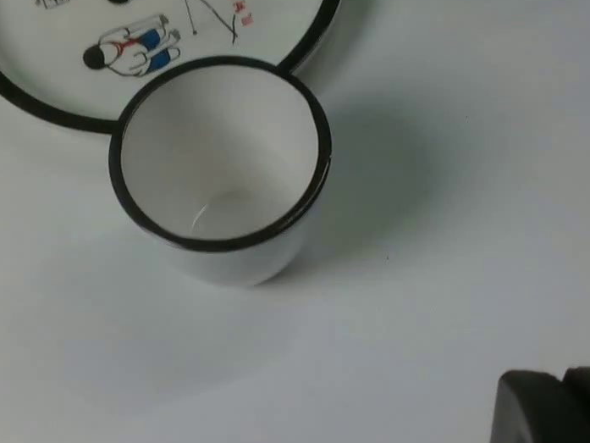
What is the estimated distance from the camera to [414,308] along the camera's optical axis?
31.4 centimetres

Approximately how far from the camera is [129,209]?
0.252 m

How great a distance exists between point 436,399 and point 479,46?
0.171 metres

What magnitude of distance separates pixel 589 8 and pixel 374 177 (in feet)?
0.454

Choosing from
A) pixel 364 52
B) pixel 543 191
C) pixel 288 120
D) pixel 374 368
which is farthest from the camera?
pixel 364 52

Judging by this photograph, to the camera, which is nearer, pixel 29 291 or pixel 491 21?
pixel 29 291

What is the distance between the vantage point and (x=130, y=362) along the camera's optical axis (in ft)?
1.010

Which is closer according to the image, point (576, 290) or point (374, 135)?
point (576, 290)

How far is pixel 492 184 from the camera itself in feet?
1.109

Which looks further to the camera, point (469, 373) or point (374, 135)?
point (374, 135)

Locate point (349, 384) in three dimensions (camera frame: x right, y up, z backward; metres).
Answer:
(0.021, -0.064, -0.302)

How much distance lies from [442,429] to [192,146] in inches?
5.72

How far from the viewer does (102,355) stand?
310 millimetres

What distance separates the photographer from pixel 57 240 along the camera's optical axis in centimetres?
33.2

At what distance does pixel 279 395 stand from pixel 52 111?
159 millimetres

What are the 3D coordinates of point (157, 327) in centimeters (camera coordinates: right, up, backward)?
(-5.7, -4.4, -31.4)

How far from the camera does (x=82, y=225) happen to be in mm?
335

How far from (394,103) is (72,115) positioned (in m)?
0.146

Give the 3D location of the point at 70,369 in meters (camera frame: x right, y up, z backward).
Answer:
(-0.092, -0.061, -0.308)

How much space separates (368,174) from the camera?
1.121ft

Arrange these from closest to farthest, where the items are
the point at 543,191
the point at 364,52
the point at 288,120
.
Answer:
1. the point at 288,120
2. the point at 543,191
3. the point at 364,52

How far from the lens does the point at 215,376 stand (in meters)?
0.305

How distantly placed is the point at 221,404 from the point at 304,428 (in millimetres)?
34
